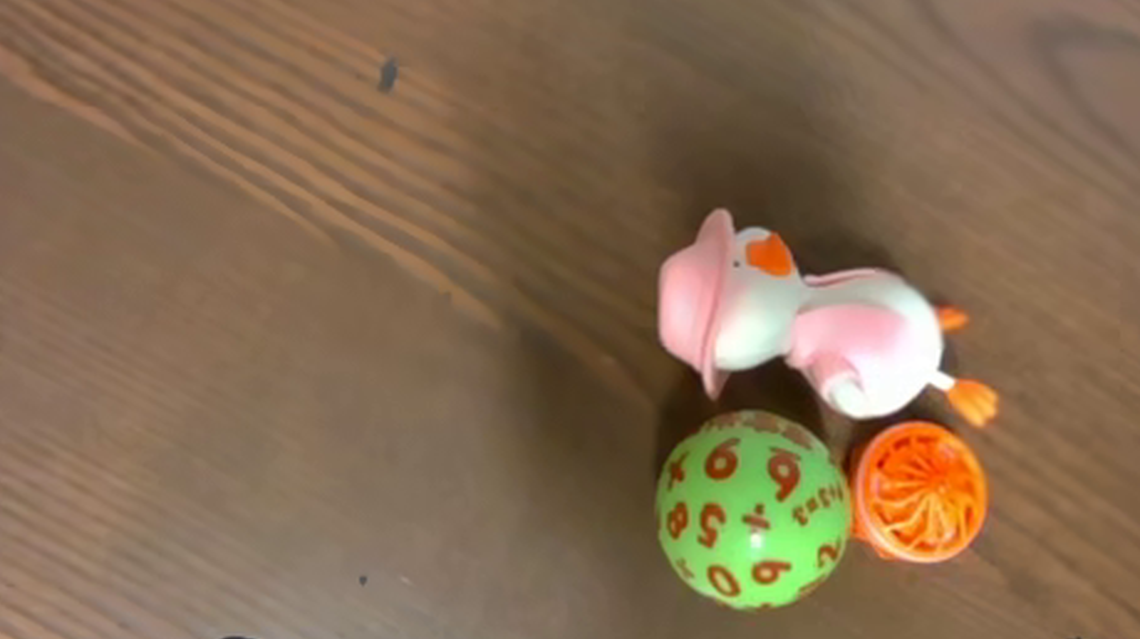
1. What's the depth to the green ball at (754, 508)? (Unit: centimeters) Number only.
24.5
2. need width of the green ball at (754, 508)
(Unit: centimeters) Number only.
6.1
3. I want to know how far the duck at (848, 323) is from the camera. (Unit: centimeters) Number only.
28.2
